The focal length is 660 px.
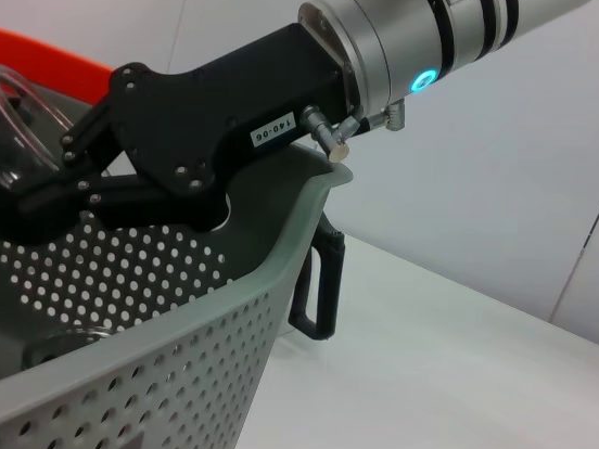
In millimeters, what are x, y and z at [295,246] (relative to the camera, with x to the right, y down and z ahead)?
(-2, 9, 263)

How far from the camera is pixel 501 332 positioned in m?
0.763

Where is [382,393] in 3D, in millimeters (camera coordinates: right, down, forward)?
(67, 137, 534)

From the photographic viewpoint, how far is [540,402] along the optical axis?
614 millimetres

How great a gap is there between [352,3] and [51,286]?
0.251 metres

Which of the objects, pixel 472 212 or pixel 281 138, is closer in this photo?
pixel 281 138

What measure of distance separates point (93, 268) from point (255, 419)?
0.148 m

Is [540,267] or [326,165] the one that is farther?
[540,267]

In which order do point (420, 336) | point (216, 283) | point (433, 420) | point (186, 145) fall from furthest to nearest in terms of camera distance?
point (420, 336) > point (433, 420) > point (216, 283) > point (186, 145)

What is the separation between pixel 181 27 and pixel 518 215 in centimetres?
48.7

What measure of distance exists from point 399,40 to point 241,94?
0.236ft

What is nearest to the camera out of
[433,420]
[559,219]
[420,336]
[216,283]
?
[216,283]

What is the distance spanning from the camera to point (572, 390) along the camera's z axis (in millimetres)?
667

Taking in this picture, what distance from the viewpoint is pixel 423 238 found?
3.028 ft

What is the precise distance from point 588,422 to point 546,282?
11.46 inches

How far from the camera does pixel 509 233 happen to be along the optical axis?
0.880 m

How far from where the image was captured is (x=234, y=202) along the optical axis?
359 mm

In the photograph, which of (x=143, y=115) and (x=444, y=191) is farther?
(x=444, y=191)

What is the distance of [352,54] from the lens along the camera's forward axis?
0.930ft

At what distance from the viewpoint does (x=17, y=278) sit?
41.3 centimetres

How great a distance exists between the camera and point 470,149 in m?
0.882

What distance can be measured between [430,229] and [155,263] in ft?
1.958

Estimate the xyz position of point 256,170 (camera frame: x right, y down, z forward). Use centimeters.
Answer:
(-2.3, -2.8, 35.1)
